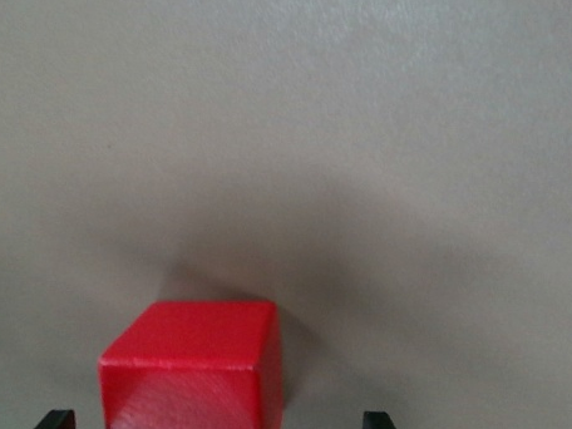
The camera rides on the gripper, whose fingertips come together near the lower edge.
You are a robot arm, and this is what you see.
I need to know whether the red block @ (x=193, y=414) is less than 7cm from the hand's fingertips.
Yes.
